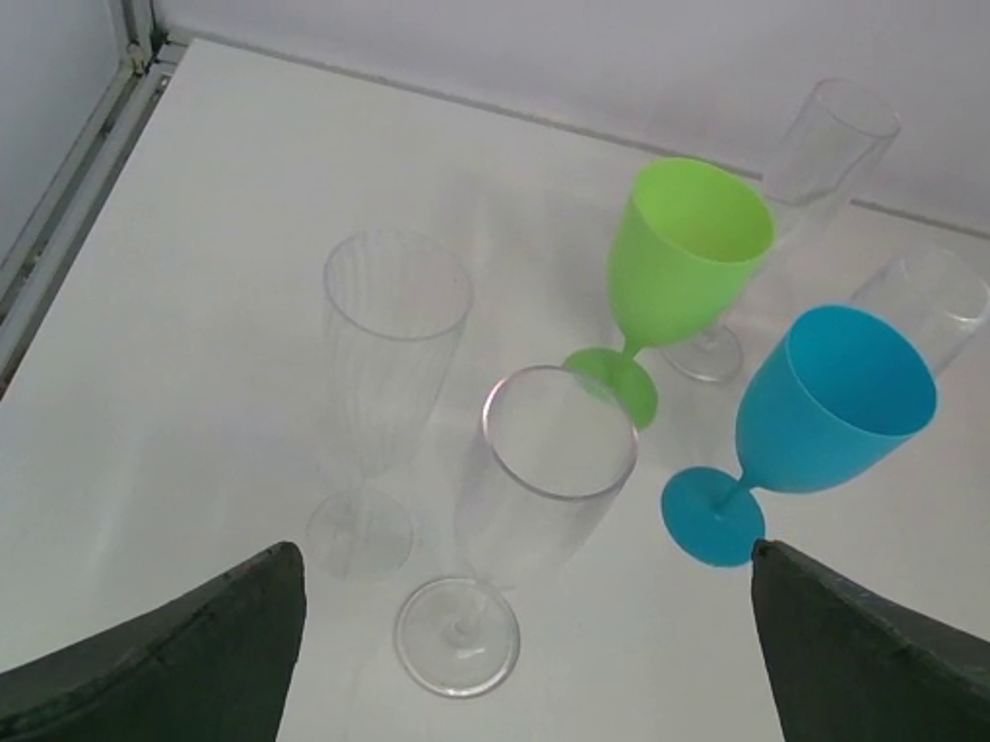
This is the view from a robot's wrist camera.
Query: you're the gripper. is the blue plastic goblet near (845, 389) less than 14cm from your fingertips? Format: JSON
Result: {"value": false}
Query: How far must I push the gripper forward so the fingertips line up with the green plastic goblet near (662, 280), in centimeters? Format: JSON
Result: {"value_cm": 25.5}
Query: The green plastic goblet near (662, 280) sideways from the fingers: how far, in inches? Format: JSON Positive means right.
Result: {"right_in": 2.8}
